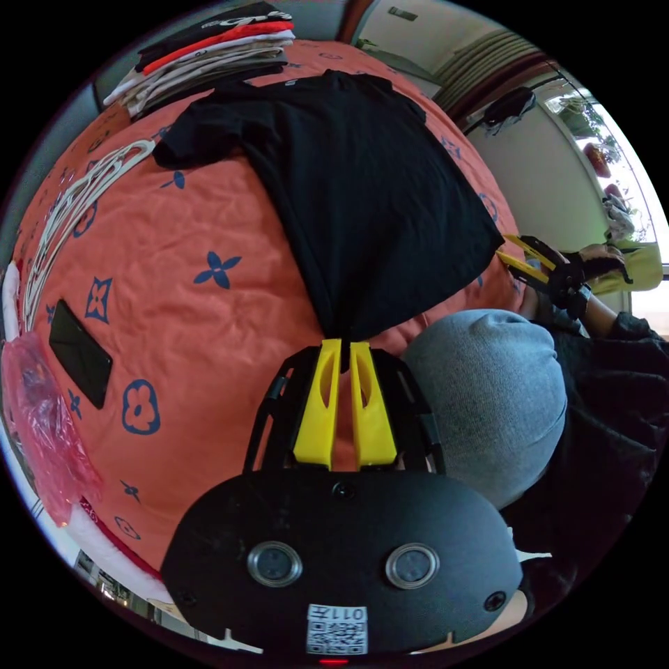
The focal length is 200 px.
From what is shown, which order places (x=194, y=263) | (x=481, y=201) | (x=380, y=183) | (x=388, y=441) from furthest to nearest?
(x=481, y=201), (x=380, y=183), (x=194, y=263), (x=388, y=441)

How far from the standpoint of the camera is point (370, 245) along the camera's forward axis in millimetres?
209

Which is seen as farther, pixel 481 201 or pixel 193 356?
pixel 481 201

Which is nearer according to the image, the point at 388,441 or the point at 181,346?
the point at 388,441

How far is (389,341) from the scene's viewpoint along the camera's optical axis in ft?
0.721

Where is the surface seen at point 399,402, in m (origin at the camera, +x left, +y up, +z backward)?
(-0.028, -0.028, -0.081)

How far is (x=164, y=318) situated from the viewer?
0.501ft

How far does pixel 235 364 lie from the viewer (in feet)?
0.569

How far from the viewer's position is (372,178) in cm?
20.3

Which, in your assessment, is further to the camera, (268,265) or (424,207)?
(424,207)

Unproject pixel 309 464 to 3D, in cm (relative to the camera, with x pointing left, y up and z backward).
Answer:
(1.0, -4.4, -6.1)

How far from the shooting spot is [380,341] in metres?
0.218

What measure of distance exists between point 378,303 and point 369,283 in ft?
0.074

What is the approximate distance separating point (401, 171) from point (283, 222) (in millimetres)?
198

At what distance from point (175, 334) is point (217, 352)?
0.165ft

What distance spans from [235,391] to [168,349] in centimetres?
8.4

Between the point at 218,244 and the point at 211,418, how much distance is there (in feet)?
0.579

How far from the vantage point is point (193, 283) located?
0.521 feet

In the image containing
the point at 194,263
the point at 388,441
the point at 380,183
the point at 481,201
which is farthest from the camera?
the point at 481,201

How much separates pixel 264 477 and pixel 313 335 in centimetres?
15.1

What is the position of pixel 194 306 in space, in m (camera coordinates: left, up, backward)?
(0.138, 0.032, -0.161)

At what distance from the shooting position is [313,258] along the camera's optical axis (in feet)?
0.607

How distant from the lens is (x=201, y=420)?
0.165 metres
